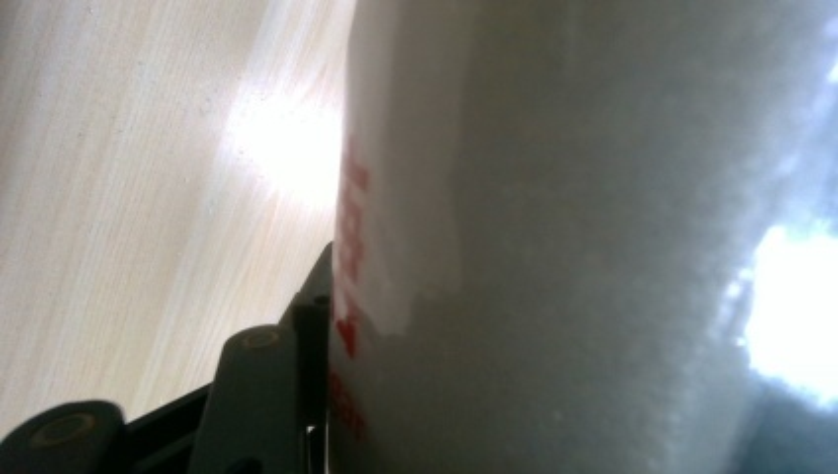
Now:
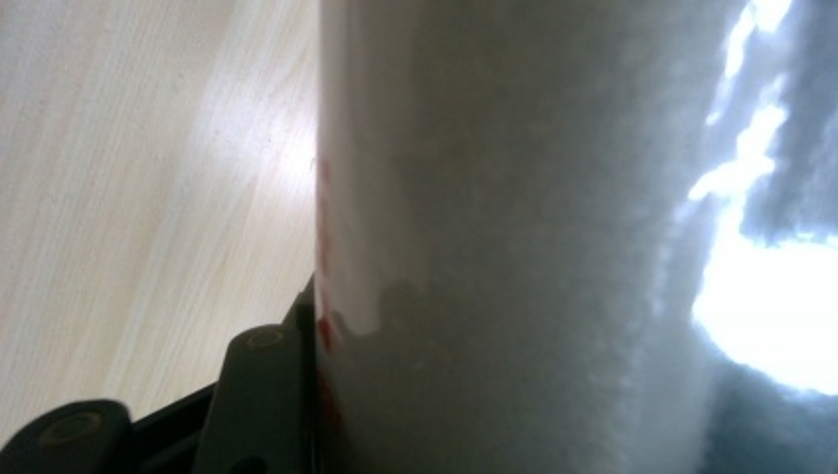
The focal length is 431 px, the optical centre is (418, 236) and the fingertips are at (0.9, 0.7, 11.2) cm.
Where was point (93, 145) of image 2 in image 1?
[126, 172]
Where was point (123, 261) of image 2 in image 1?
[152, 281]
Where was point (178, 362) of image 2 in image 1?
[202, 376]
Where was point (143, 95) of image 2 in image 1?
[172, 122]
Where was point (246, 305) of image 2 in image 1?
[267, 315]
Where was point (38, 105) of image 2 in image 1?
[76, 139]
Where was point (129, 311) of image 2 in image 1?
[157, 329]
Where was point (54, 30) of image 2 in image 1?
[92, 66]
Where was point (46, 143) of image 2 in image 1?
[83, 173]
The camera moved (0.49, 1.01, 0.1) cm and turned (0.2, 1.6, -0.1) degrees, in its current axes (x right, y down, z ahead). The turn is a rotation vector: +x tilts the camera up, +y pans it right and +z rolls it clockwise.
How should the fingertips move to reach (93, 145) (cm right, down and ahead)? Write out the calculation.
Same point in image 1: (126, 172)
Lens distortion: small
Corrected for the turn = (126, 172) rotated by (-0.2, -1.6, 0.1) degrees = (108, 172)
Disparity in y = 172 - 145 = 27 px
Pixels from centre = 172 - 236 = -64 px
Depth = (focal length * move down - pixels from centre * move ahead) / disparity = (431 * 1.01 - (-64) * 0.1) / 27 = (435.31 - (-6.4)) / 27 = 441.71 / 27 = 16.4 cm
Right of the camera = (x - centre x) * depth / focal length = (93 - 418) * 16.4 / 431 = -12.4 cm
Down from the camera = (y - centre y) * depth / focal length = (145 - 236) * 16.4 / 431 = -3.5 cm
Offset = (right, down, depth) - fingertips = (-12.4, -3.5, 16.4) - (0.9, 0.7, 11.2) = (-13.3, -4.2, 5.2) cm
Would the fingertips close on that exact spot? no
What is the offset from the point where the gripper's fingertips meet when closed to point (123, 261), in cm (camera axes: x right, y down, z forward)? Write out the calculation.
Same point in image 1: (152, 281)
Lens distortion: small
Corrected for the turn = (152, 281) rotated by (-0.2, -1.6, 0.1) degrees = (135, 283)
Disparity in y = 283 - 261 = 22 px
Pixels from centre = 283 - 236 = 47 px
Depth = (focal length * move down - pixels from centre * move ahead) / disparity = (431 * 1.01 - 47 * 0.1) / 22 = (435.31 - 4.7) / 22 = 430.61 / 22 = 19.6 cm
Right of the camera ≈ -13.6 cm
Down from the camera ≈ 1.1 cm
Offset = (right, down, depth) - fingertips = (-13.6, 1.1, 19.6) - (0.9, 0.7, 11.2) = (-14.5, 0.4, 8.4) cm
Would the fingertips close on that exact spot? no
